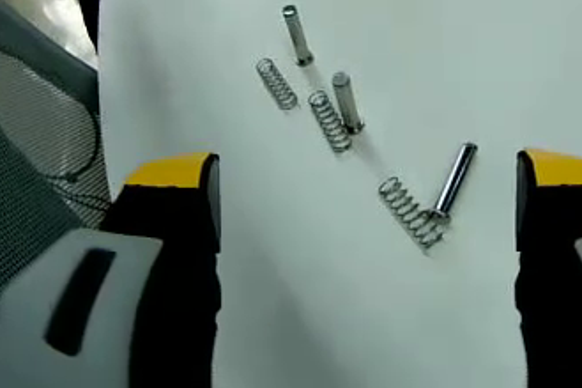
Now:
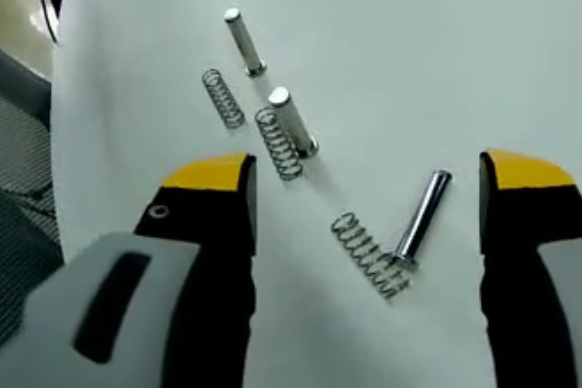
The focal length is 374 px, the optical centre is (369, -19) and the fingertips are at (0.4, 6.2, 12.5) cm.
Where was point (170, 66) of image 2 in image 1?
[221, 54]
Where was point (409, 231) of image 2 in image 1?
[442, 192]
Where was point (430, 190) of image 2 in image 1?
[459, 159]
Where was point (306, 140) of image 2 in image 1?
[355, 119]
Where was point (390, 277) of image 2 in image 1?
[427, 231]
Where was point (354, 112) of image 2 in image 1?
[394, 96]
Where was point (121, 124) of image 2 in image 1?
[175, 107]
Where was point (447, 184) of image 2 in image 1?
[474, 155]
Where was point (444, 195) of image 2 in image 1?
[472, 164]
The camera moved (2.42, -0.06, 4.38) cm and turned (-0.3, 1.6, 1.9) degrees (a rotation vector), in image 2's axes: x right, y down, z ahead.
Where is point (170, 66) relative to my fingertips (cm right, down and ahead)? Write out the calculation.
In image 1: (221, 54)
Lens distortion: too large to triangulate
Depth: about 28.8 cm
Right of the camera: about -17.4 cm
Down from the camera: about 7.4 cm
From the fingertips = (right, down, depth) - fingertips = (-17.4, 7.4, 28.8) - (0.4, 6.2, 12.5) = (-17.8, 1.2, 16.3) cm
Is that point where the fingertips would close? no
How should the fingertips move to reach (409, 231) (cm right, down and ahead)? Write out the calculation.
In image 1: (442, 192)
Lens distortion: too large to triangulate
Depth: about 15.9 cm
Right of the camera: about 2.0 cm
Down from the camera: about 12.7 cm
From the fingertips = (right, down, depth) - fingertips = (2.0, 12.7, 15.9) - (0.4, 6.2, 12.5) = (1.6, 6.5, 3.4) cm
Is that point where the fingertips would close? no
